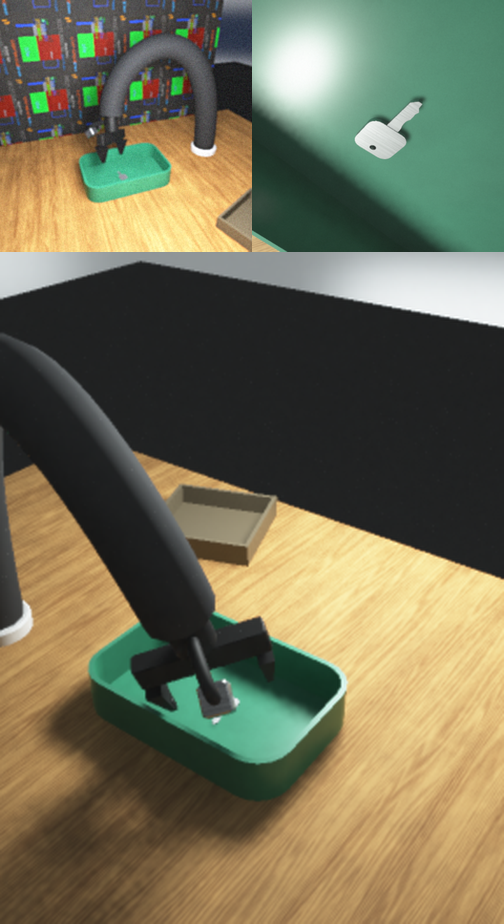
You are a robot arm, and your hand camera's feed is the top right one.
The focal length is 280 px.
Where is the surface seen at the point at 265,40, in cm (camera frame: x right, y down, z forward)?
(-5.4, -4.1, 13.2)

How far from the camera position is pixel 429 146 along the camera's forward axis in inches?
6.22

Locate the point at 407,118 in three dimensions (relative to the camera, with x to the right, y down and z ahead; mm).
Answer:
(14, -4, 144)

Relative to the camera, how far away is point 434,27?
0.375ft

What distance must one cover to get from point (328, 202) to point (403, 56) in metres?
0.13

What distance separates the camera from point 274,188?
0.590 ft

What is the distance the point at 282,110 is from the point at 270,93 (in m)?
0.01

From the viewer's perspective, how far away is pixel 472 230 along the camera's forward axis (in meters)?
0.20

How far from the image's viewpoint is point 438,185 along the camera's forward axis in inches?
7.03

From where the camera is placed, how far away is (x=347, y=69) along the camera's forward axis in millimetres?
134

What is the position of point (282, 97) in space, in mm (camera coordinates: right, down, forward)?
(-54, -16, 154)

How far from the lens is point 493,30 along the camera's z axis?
4.39 inches

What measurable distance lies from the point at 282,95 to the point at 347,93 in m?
0.04

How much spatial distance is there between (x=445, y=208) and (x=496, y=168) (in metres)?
0.05

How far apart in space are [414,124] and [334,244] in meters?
0.11

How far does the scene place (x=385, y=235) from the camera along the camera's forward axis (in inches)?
9.20

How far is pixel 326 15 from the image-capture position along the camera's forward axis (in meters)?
0.12
